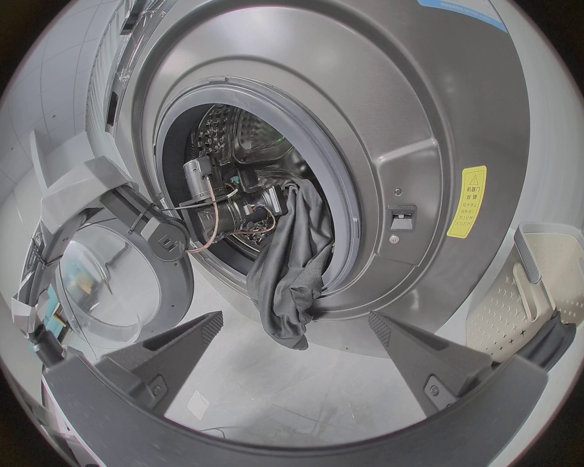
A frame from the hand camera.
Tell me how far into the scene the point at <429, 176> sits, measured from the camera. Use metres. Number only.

0.080

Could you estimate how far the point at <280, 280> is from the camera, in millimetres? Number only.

233

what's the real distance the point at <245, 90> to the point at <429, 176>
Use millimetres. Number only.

139

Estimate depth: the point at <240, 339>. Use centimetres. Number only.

51.1

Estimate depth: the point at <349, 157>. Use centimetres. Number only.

9.7

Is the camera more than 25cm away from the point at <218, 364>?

yep

